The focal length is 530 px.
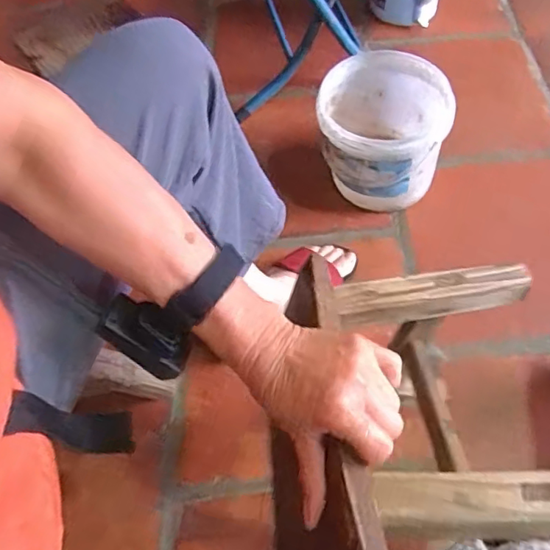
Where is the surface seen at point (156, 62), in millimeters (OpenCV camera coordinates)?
(-94, -170, 418)

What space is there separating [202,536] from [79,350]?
0.373 metres

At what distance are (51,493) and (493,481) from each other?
0.939ft

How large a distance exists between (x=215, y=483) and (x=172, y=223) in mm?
460

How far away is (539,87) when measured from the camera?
0.952 meters

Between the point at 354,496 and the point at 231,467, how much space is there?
0.400m

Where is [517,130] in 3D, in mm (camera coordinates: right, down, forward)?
(469, -278, 952)

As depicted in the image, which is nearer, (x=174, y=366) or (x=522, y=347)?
(x=174, y=366)

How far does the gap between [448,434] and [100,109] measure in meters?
0.414

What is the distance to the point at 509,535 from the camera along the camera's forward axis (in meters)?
0.394

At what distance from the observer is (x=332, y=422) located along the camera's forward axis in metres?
0.383

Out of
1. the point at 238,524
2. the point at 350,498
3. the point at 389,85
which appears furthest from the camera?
the point at 389,85

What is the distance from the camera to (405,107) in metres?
0.891

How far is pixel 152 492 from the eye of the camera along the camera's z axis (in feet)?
2.475

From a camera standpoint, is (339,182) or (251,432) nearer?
(251,432)

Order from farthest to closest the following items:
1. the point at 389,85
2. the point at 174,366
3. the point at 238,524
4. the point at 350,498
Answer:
1. the point at 389,85
2. the point at 238,524
3. the point at 174,366
4. the point at 350,498

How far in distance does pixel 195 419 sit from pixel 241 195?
0.336 meters

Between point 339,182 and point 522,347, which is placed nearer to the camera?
point 522,347

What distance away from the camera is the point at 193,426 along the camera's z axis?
78.0cm

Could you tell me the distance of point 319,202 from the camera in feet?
3.006

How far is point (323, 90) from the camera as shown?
814mm

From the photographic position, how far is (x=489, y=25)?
1089mm

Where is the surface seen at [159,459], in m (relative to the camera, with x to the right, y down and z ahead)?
(-0.141, 0.226, 0.766)
